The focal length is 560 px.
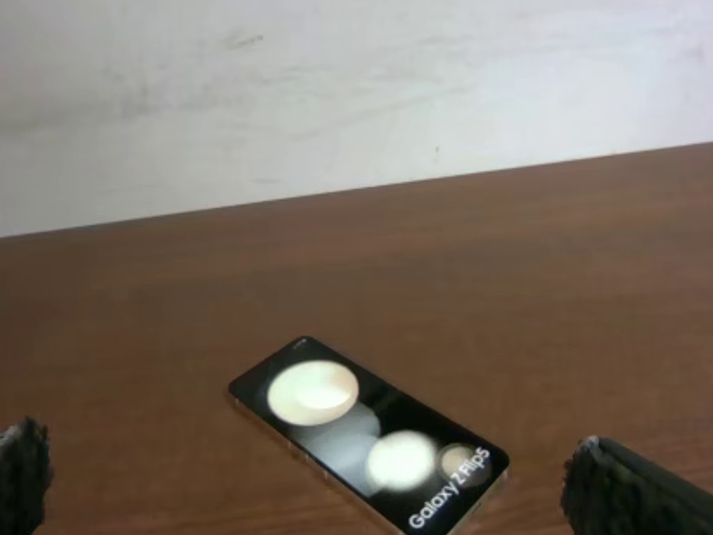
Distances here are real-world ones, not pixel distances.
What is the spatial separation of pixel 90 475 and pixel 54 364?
125 mm

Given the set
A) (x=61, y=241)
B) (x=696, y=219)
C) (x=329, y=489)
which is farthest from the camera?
(x=61, y=241)

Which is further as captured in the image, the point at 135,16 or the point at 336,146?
the point at 336,146

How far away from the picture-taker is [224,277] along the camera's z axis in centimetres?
48.4

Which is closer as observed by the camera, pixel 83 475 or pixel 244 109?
pixel 83 475

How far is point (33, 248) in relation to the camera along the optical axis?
585 mm

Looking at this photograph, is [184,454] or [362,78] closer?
[184,454]

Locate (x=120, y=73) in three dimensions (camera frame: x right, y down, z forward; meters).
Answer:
(-0.239, -0.196, 0.549)

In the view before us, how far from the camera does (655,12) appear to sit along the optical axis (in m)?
0.56

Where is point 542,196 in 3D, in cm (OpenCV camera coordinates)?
(17.8, -6.8, 55.2)

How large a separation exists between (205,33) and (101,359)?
328 mm

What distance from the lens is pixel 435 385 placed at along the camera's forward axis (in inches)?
13.62

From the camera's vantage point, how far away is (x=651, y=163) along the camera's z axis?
23.36 inches

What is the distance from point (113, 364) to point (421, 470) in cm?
23.6

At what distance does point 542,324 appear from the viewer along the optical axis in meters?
0.39

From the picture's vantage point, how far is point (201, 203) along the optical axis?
0.62 metres

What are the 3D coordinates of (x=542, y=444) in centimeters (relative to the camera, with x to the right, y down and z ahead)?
(9.7, 9.3, 30.2)

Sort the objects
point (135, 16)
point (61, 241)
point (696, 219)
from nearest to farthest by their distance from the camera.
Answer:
point (696, 219), point (135, 16), point (61, 241)

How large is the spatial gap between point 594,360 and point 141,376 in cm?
29.6

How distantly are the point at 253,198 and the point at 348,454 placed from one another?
38.5 cm

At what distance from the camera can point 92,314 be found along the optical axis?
45.7 centimetres

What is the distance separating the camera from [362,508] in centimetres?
27.8

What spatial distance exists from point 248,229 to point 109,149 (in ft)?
0.59
